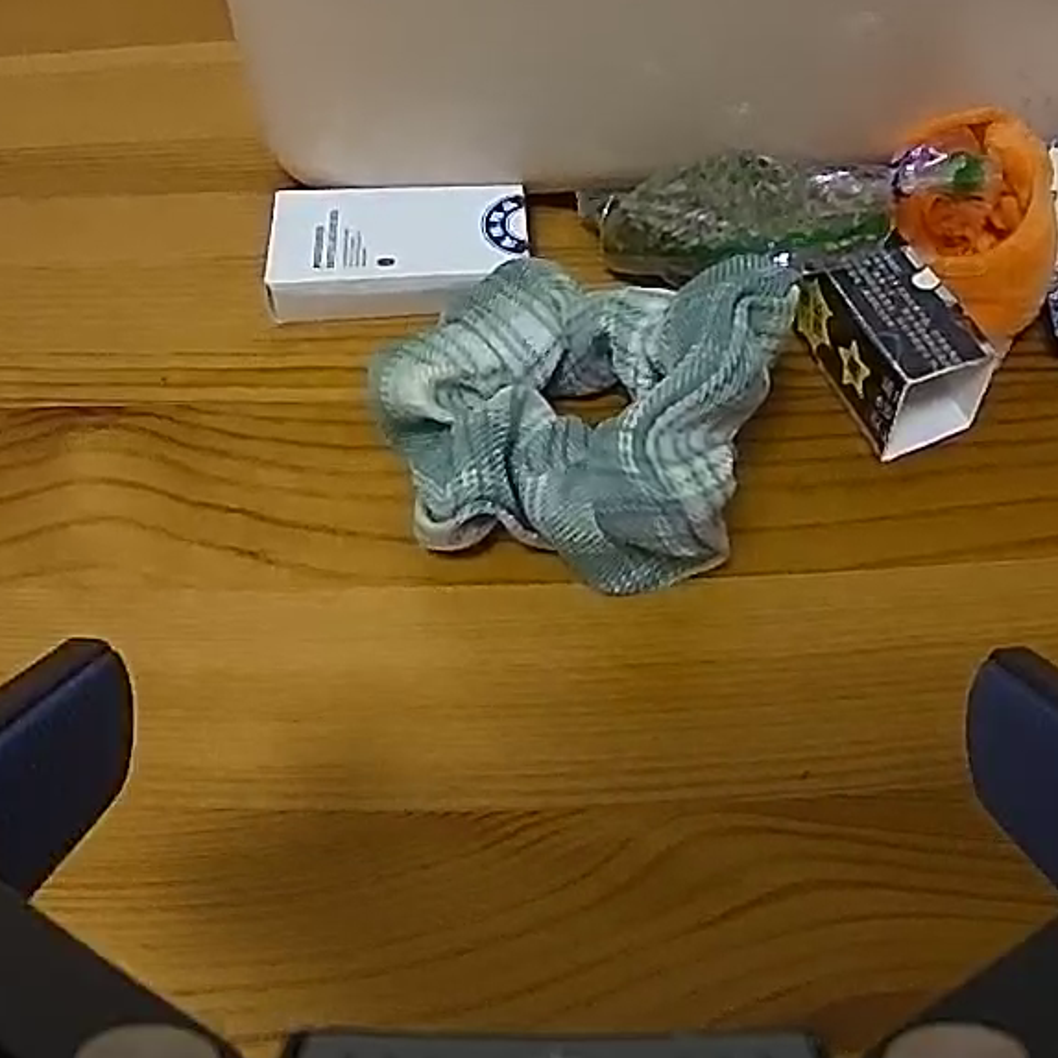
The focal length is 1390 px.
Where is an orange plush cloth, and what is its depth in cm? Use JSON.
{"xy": [988, 246], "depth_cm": 30.4}
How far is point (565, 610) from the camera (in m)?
0.263
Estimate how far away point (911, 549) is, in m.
0.271
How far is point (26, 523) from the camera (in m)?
0.277
